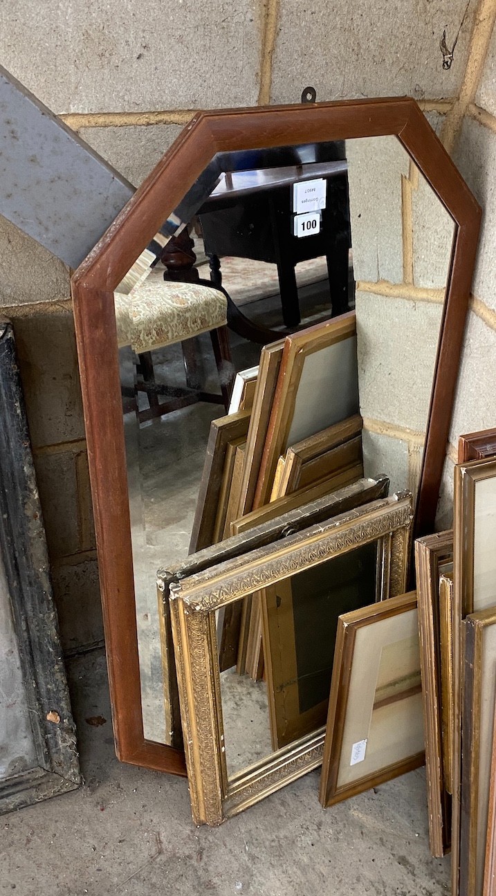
Operator: Can you tell if the surface at (270, 621) is closer to the camera than the mahogany mirror frame located at (104, 345)? Yes or no?
Robot: no
Operator: What distance is the surface at (61, 18) from the camera at in meters? A rough figure will do. Tell me briefly.
Robot: The surface at (61, 18) sits about 1.4 m away.
Operator: Say the depth of the surface at (468, 232). Answer in meters. A rough figure will do. Tell me briefly.
Robot: Close to 1.6 m.
Operator: Please report the distance between the lens and the surface at (193, 650). Answer in meters. A rough figure will do. Tell me briefly.
Robot: It's roughly 1.6 m from the lens.
Operator: If I drew a straight line from the mahogany mirror frame located at (104, 345) to the surface at (193, 650), how long would it be in meters? A rough figure will do. Tell me briefly.
Robot: Just about 0.5 m.
Operator: I need the actual distance from the surface at (270, 621) to the surface at (468, 232), not the on-screen one. Answer in meters. A rough figure will do. Tell me briefly.
Robot: They're about 0.6 m apart.
